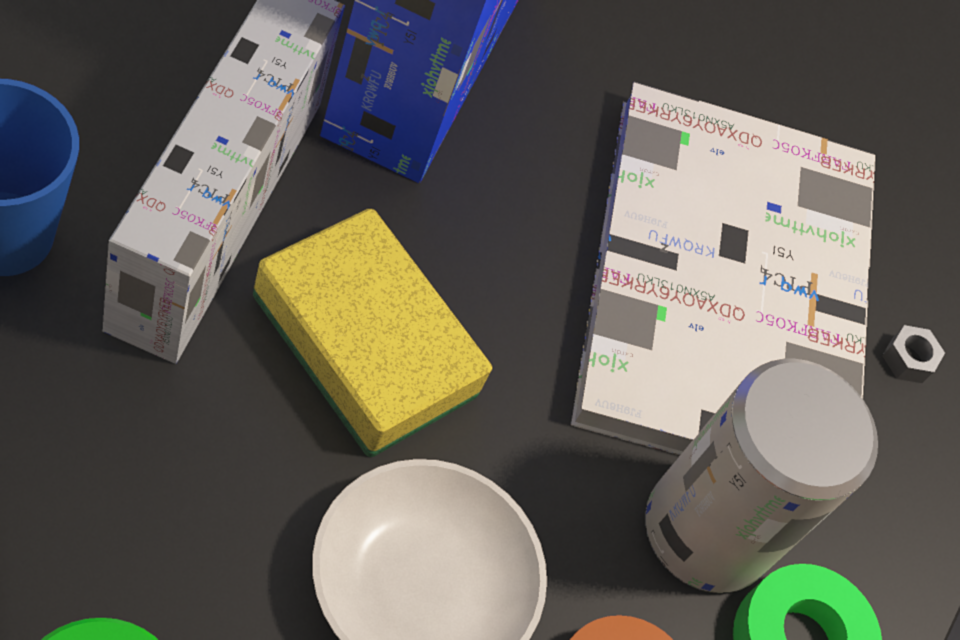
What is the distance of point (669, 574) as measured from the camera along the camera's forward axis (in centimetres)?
75.4

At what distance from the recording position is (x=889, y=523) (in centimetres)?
79.7

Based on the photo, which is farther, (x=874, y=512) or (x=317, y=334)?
(x=874, y=512)

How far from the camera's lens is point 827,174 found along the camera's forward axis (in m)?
0.876

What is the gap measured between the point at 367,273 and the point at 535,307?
0.098 m

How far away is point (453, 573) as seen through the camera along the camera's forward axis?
72.4cm

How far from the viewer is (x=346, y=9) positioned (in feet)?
2.879

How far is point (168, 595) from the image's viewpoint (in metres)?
0.691

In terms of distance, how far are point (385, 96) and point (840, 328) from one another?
0.265 m

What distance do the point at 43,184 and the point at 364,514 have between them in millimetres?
220

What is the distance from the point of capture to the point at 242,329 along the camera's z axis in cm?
76.4

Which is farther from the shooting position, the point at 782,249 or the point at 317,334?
the point at 782,249

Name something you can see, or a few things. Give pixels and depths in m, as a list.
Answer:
- nut (920, 346): 0.849 m
- can (761, 475): 0.655 m

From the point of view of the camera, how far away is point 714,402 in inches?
30.90

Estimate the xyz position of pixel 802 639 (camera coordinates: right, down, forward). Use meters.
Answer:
(0.154, 0.152, 0.754)

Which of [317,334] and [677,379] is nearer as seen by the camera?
[317,334]

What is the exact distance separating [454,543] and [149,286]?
0.182 m

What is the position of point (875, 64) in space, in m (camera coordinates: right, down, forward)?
(0.239, -0.154, 0.954)
